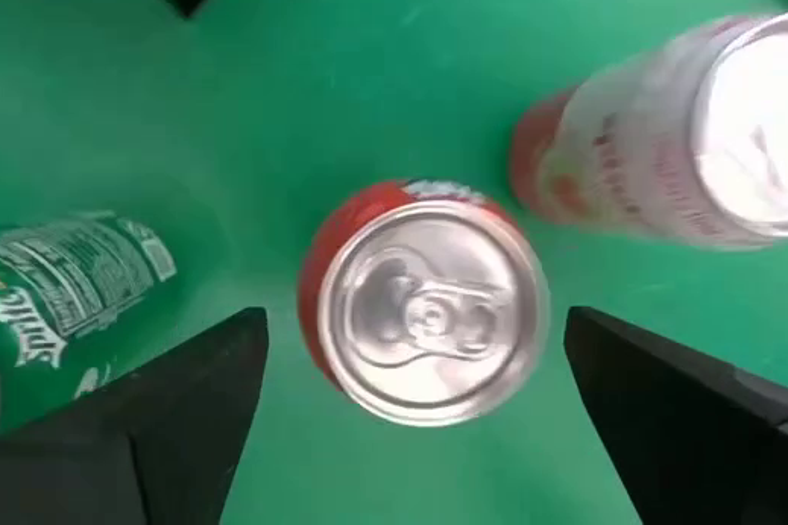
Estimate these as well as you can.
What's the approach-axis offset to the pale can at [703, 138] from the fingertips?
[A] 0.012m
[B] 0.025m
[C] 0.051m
[B]
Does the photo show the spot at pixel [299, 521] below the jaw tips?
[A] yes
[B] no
[A]
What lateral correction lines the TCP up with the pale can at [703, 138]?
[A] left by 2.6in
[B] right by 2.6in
[B]
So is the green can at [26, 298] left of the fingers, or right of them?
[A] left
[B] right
[A]
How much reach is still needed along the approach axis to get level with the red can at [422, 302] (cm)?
0.7cm.
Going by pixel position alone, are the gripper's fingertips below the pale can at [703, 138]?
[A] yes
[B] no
[A]
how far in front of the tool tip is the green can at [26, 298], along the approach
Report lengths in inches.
0.4in.
